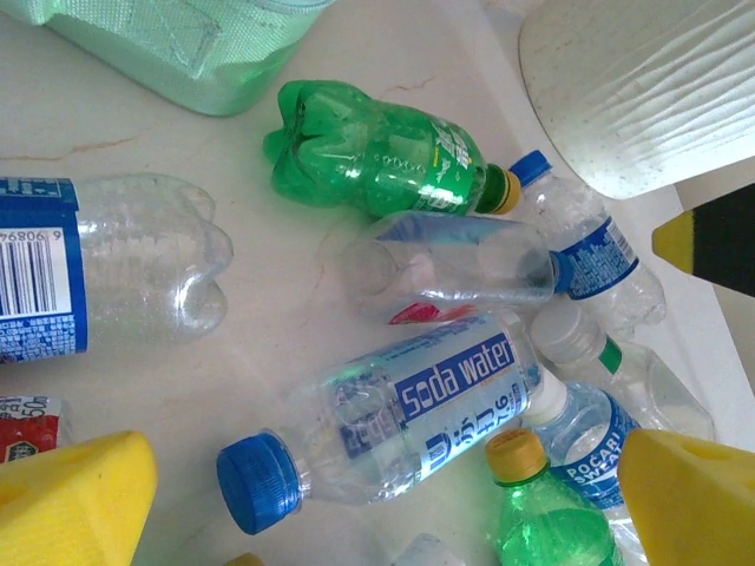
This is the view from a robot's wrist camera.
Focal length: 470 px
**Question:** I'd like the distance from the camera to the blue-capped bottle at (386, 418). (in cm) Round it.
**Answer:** Its depth is about 18 cm.

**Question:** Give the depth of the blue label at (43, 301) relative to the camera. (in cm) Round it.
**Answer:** Somewhere near 13 cm.

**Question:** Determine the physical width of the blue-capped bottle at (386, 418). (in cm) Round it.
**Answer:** 6 cm or so.

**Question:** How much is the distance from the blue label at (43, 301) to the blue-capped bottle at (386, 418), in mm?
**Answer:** About 119 mm.

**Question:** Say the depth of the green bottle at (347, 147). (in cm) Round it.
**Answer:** The green bottle at (347, 147) sits about 21 cm away.

